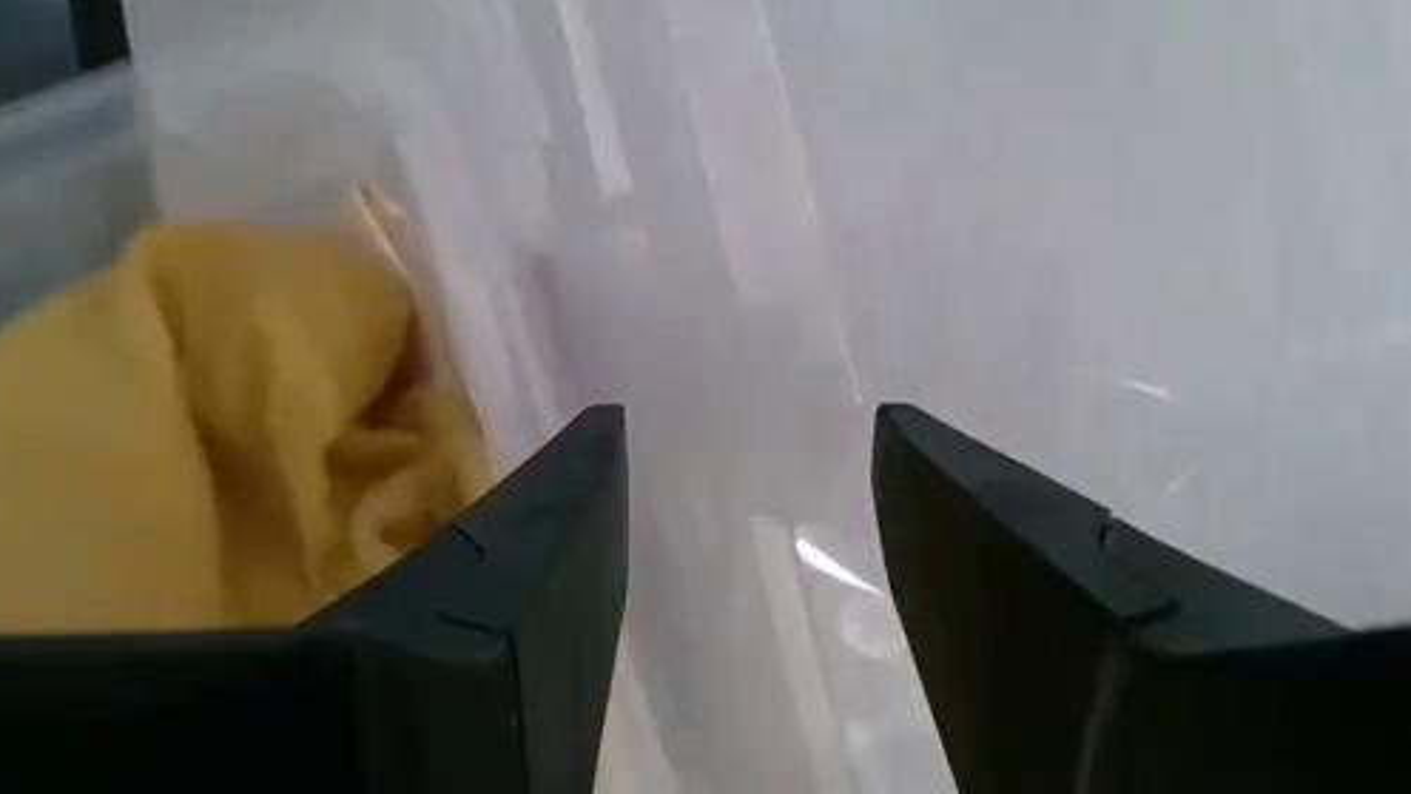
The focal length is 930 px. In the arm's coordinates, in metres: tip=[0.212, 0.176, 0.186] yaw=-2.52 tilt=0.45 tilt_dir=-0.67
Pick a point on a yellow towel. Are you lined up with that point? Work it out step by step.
Yellow towel: at (160, 465)
Going straight down, the gripper lands at: (785, 386)
Offset right in the picture ≈ -0.114 m
Offset up in the picture ≈ -0.011 m
Picture right, in the arm's axes = (cos(yaw), sin(yaw)) = (cos(-2.52), sin(-2.52)) = (-0.813, -0.582)
Picture up, in the arm's axes = (-sin(yaw), cos(yaw)) = (0.582, -0.813)
Move = offset right · picture right + offset up · picture up = -0.114 · (-0.813, -0.582) + (-0.011) · (0.582, -0.813) = (0.086, 0.075) m
New position = tip + move = (0.212, 0.176) + (0.086, 0.075) = (0.298, 0.251) m
Distance to move = √(0.086² + 0.075²) = 0.114 m
Lined up (within 0.02 m)? 0.114 ≥ 0.02, so no
